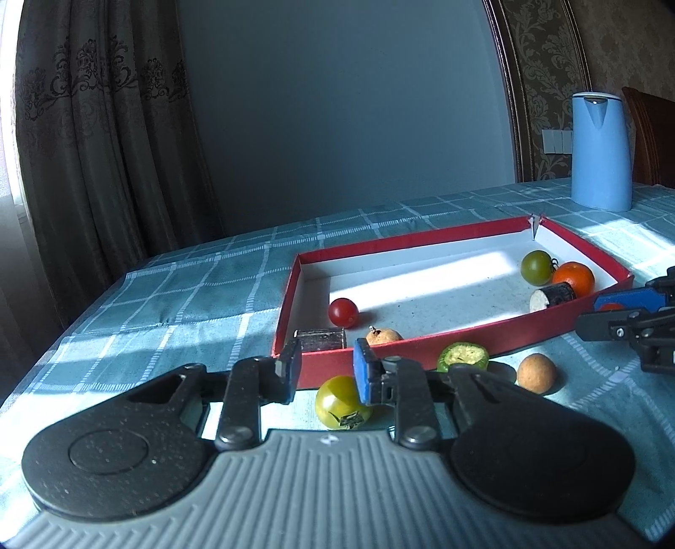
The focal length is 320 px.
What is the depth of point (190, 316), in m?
0.338
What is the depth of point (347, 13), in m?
0.902
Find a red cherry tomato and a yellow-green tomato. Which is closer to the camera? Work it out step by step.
Red cherry tomato: at (343, 311), depth ≈ 26.0 cm
Yellow-green tomato: at (338, 406), depth ≈ 15.5 cm
Depths: 15.5 < 26.0
Closer to the camera: yellow-green tomato
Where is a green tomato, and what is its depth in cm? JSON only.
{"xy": [538, 267], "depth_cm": 25.3}
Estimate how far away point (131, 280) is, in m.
0.505
